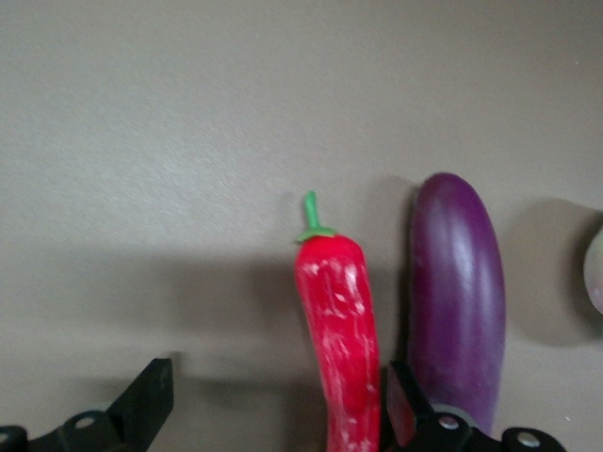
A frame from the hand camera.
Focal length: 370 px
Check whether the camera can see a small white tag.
nope
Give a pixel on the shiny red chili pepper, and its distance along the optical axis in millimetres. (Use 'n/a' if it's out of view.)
(339, 320), 145mm
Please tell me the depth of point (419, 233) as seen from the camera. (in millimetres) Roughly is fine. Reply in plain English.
That's 158mm.
